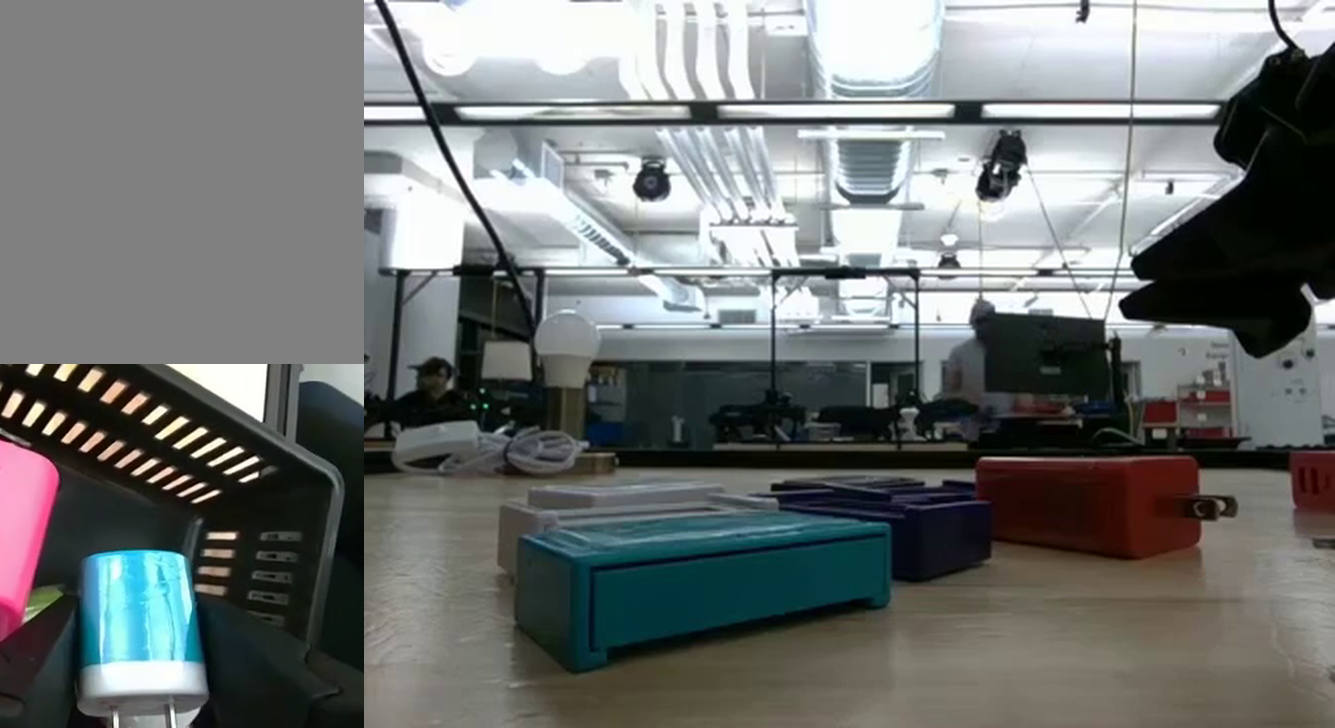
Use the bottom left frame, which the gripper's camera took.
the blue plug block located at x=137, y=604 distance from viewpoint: 94 mm
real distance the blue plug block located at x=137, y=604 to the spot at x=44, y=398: 64 mm
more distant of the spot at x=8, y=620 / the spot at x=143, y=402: the spot at x=143, y=402
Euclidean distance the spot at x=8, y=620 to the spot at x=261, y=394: 168 mm
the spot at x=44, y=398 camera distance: 113 mm
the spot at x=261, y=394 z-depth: 206 mm
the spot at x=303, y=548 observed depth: 142 mm
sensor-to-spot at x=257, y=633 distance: 85 mm
